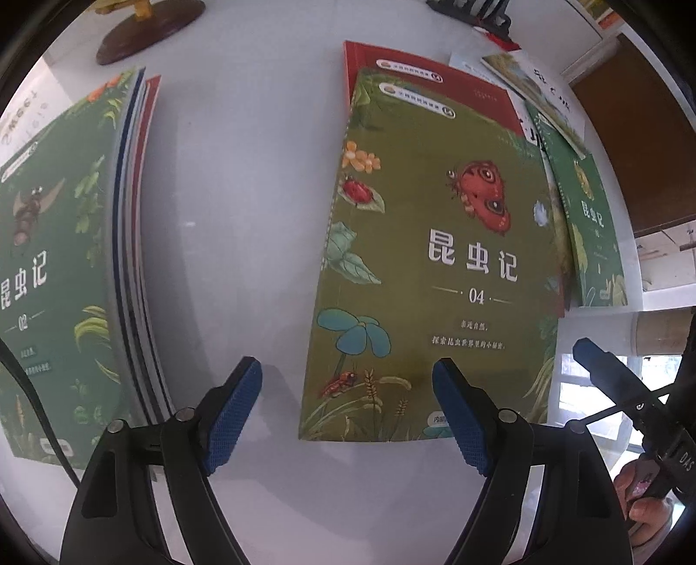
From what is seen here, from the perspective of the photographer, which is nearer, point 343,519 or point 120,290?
point 120,290

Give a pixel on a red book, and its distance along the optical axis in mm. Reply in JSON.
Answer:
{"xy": [435, 74], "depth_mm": 156}

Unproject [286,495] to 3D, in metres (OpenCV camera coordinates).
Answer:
(-0.032, 0.110, 0.110)

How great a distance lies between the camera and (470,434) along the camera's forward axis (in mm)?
67

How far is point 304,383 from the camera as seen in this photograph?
114 mm

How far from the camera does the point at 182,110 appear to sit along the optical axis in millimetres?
122

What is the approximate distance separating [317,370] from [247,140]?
0.13m

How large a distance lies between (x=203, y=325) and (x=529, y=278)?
0.19 m

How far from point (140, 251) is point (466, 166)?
0.19 meters

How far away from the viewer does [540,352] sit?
0.14 m

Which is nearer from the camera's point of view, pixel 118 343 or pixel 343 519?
pixel 118 343

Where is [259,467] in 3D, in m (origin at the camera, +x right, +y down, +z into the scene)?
(-0.044, 0.090, 0.110)

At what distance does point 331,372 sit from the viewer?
114 mm

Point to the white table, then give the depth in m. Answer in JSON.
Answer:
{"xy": [244, 217], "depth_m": 0.124}

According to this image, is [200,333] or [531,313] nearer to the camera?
[200,333]

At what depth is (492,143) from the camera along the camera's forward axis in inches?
5.94

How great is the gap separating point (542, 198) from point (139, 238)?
0.27 metres

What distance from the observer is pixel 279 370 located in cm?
12.0

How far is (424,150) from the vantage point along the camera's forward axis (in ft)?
0.44
